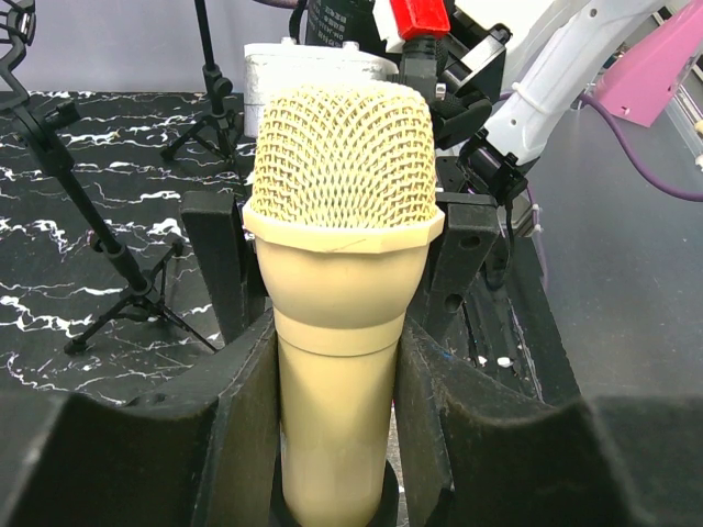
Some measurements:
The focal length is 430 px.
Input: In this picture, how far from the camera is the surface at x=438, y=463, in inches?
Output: Roughly 2.9 in.
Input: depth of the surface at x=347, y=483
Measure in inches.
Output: 5.0 in from the camera.
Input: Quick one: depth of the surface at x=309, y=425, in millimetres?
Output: About 119 mm from the camera.
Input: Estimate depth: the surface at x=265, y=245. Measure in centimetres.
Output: The depth is 9.8 cm.
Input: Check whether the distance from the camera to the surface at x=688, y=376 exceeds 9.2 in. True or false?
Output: True.
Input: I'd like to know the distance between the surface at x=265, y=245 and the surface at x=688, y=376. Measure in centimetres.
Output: ~67.2 cm
